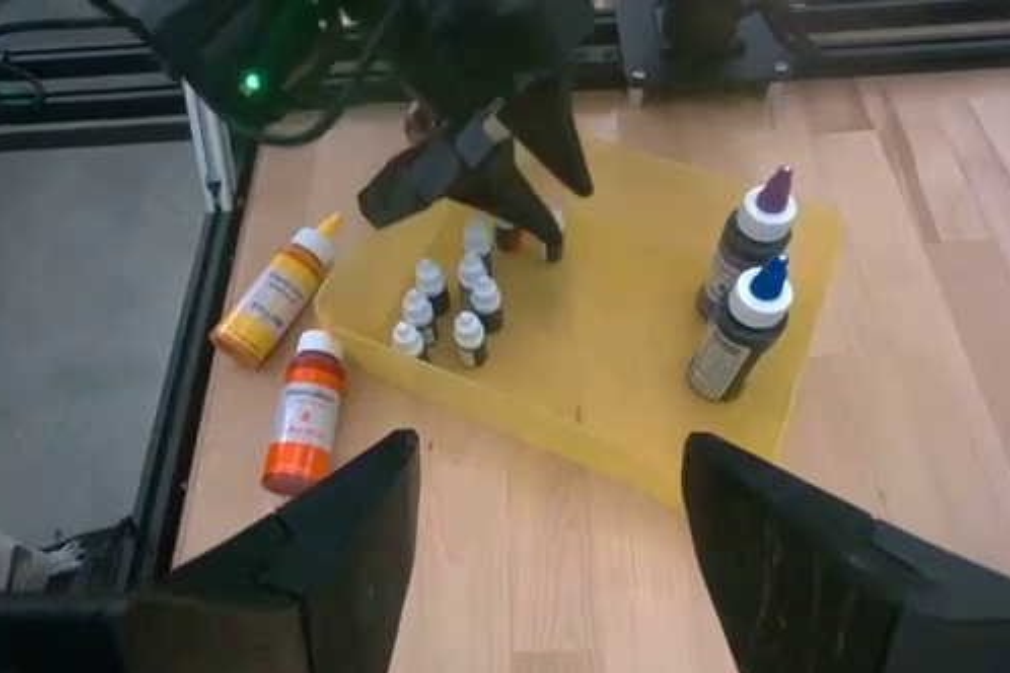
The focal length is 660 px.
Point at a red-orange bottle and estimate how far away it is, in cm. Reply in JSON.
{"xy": [313, 412], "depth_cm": 36.8}
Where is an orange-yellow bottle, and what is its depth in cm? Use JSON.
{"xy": [276, 290], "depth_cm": 41.3}
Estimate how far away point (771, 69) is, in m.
0.49
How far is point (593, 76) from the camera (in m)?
0.52
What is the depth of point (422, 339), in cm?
39.3
